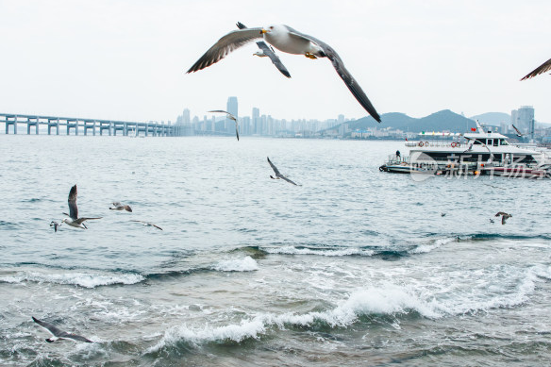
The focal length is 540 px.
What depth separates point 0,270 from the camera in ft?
45.1

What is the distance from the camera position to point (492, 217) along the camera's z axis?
26644 mm

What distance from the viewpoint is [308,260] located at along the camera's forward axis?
52.7 ft

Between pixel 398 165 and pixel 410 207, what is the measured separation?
26.2 m

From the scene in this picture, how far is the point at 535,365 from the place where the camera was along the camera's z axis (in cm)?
898

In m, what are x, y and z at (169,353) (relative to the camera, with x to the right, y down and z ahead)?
(-1.73, 2.76, 8.80)

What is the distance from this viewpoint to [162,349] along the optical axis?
29.2ft

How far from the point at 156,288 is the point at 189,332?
3.38 m

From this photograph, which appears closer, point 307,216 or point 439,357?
point 439,357

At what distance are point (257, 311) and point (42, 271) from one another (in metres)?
6.40

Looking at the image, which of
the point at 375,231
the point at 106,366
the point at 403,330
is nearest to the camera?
the point at 106,366

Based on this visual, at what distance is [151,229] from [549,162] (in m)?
43.8

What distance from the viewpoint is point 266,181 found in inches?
1817

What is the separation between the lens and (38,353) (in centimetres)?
859

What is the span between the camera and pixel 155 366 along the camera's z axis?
8.33 meters

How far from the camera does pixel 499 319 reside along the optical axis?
11222mm

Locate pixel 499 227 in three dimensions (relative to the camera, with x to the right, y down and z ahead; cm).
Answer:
(961, 189, 2405)

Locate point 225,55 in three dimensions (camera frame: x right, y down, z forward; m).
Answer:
(-0.59, -1.53, 6.41)

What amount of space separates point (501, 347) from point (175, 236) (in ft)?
41.7

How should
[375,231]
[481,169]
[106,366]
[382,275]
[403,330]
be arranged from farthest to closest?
1. [481,169]
2. [375,231]
3. [382,275]
4. [403,330]
5. [106,366]

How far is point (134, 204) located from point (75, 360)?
21397 millimetres

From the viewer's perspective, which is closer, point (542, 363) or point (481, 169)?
point (542, 363)

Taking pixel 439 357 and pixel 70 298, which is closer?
pixel 439 357
